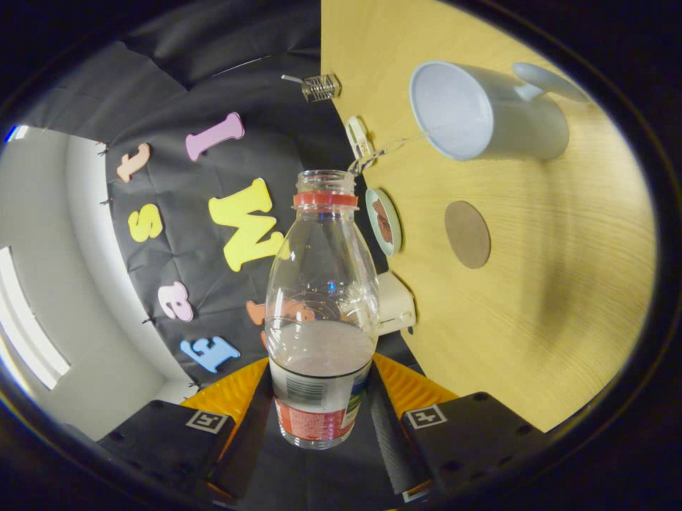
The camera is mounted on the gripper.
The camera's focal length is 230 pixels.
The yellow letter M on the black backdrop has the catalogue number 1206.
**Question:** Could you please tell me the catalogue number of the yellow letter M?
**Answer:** The catalogue number of the yellow letter M is 1206.

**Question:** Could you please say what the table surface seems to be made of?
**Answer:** The table surface seems to be made of wood or a wood-effect material.

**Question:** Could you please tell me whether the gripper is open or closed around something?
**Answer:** The gripper is closed around a bottle.

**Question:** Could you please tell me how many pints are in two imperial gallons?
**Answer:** 16 pints

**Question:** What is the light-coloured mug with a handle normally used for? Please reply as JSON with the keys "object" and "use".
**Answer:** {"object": "mug", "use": "holding drinks"}

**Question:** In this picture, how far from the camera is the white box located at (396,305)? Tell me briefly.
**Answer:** Roughly 541 mm from the viewpoint.

